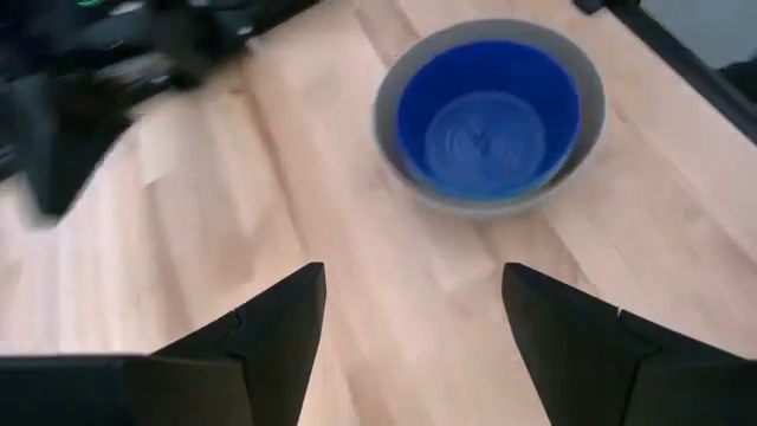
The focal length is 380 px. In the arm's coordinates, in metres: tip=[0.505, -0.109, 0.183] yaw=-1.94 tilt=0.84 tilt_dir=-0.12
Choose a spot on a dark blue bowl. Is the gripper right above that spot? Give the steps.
Dark blue bowl: pixel (487, 113)
Spot straight below the gripper: (467, 354)
Error right in the image ≈ 0.036 m
Error up in the image ≈ 0.170 m
Image right, in the arm's axes = (cos(yaw), sin(yaw)) = (cos(-1.94), sin(-1.94)) = (-0.361, -0.933)
Image up, in the arm's axes = (-sin(yaw), cos(yaw)) = (0.933, -0.361)
Move = error right * image right + error up * image up = 0.036 * (-0.361, -0.933) + 0.170 * (0.933, -0.361) = (0.146, -0.095) m
Target = tip + move = (0.505, -0.109) + (0.146, -0.095) = (0.651, -0.204) m
Distance to move = sqrt(0.146^2 + (-0.095)^2) = 0.174 m
Lined up (within 0.02 m)? 0.174 >= 0.02, so no
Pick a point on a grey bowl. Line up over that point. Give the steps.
Grey bowl: pixel (385, 113)
Spot straight below the gripper: (467, 354)
Error right in the image ≈ -0.037 m
Error up in the image ≈ 0.160 m
Image right, in the arm's axes = (cos(yaw), sin(yaw)) = (cos(-1.94), sin(-1.94)) = (-0.361, -0.933)
Image up, in the arm's axes = (-sin(yaw), cos(yaw)) = (0.933, -0.361)
Move = error right * image right + error up * image up = -0.037 * (-0.361, -0.933) + 0.160 * (0.933, -0.361) = (0.163, -0.023) m
Target = tip + move = (0.505, -0.109) + (0.163, -0.023) = (0.668, -0.132) m
Distance to move = sqrt(0.163^2 + (-0.023)^2) = 0.165 m
Lined up before moving (within 0.02 m)? 0.165 >= 0.02, so no
